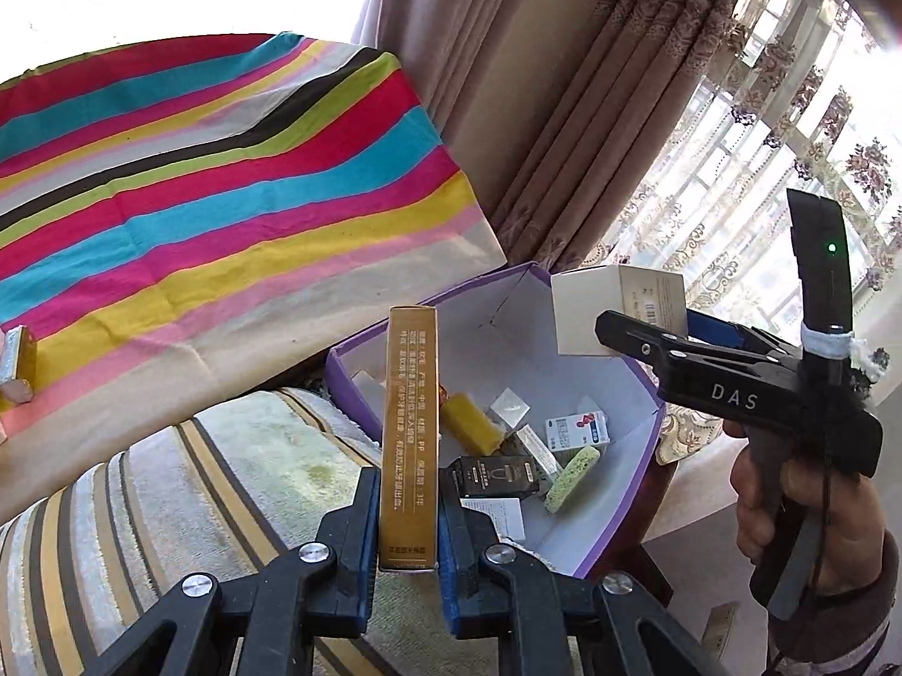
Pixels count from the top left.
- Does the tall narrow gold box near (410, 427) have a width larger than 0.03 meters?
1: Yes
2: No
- 2
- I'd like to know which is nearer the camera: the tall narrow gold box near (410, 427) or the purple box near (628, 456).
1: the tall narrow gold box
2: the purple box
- 1
